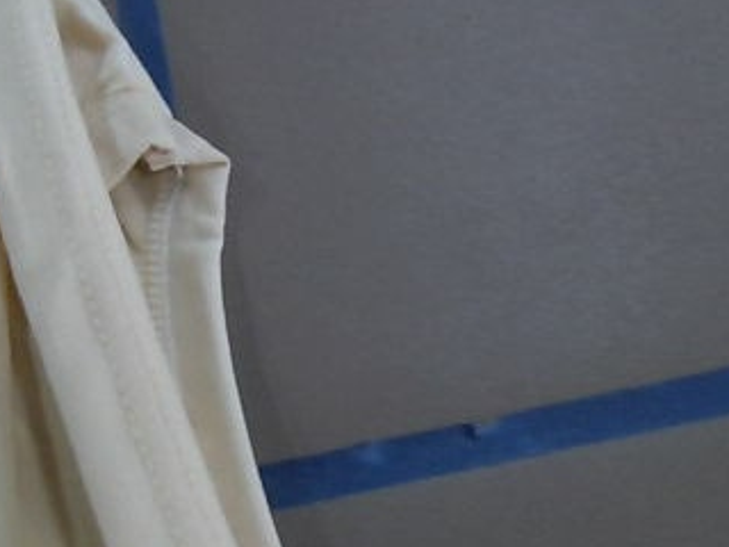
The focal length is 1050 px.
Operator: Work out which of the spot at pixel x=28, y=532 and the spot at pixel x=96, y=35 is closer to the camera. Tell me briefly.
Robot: the spot at pixel x=28, y=532
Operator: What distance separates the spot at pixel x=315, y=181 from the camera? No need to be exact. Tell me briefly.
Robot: 0.24m, roughly.
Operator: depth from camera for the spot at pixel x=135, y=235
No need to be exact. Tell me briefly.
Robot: 0.22m.
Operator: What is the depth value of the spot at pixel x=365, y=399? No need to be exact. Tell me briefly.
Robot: 0.22m or so.
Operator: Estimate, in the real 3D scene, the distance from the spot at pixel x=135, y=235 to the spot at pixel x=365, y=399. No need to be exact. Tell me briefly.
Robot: Just about 0.06m.
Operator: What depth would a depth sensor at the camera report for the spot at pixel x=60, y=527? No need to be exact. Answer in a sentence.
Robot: I'd say 0.19m.
